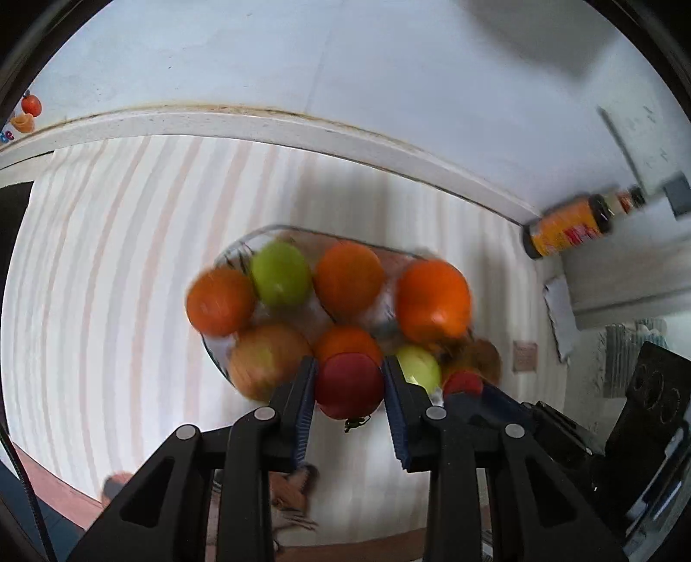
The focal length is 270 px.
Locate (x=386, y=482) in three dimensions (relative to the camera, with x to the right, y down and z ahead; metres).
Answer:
(0.044, 0.214, 0.243)

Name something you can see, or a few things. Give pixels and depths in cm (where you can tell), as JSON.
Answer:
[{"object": "striped tablecloth", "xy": [108, 281]}, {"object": "orange label", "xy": [566, 225], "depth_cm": 28.9}, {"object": "small card", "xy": [525, 357], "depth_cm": 34.1}, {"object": "small red tomato", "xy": [349, 383], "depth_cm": 10.7}, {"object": "clear fruit tray", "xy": [242, 253]}, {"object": "reddish apple", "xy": [268, 361], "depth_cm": 16.8}]

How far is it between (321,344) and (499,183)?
1.094ft

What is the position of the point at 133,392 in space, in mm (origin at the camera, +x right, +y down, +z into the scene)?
(-210, 97, 184)

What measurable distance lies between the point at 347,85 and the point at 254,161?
5.26 inches

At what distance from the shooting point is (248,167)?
25.9cm

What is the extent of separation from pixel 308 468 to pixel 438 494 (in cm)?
22.6

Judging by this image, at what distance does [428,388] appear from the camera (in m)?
0.210

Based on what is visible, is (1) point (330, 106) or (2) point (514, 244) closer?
(1) point (330, 106)

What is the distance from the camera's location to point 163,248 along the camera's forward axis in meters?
0.218

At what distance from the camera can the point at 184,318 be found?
0.708ft

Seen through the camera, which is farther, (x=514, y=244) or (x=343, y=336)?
(x=514, y=244)

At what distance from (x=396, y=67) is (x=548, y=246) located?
0.352 m

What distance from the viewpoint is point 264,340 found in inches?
6.80

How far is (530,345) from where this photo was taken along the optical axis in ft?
1.148

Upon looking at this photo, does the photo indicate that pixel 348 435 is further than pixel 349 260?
Yes

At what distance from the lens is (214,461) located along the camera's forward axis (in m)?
0.064

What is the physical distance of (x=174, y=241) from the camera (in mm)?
223
